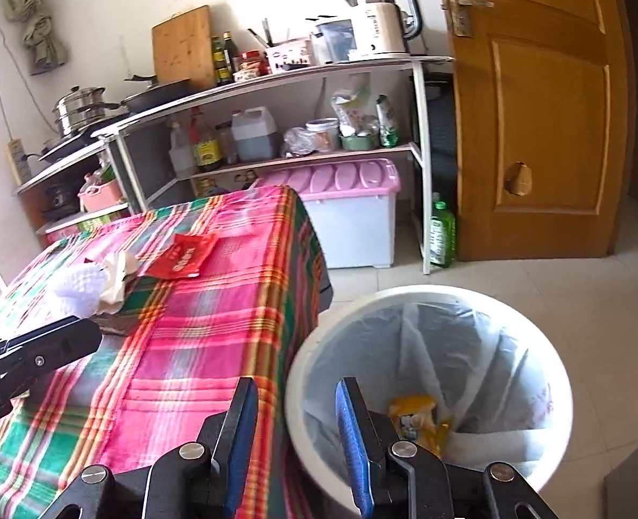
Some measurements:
A string stretched from the point at (436, 71) to the bin seen at (558, 374) would measure 49.3 inches.
Relative to the camera, the point at (436, 71) sits at a depth of 43.2 inches.
The image puts the bin seen at (558, 374) at a depth of 8.3 inches.
The estimated depth of the point at (169, 128) from the camera is 50.6 inches.
The point at (247, 182) is at a depth of 54.5 inches.
The z-distance from the camera to the point at (310, 115) is 51.2 inches.
From the lens, the point at (129, 266) is about 13.4 inches away.
In the real scene, the point at (218, 439) and the point at (129, 266) are separated by 13.0 inches, point to point.
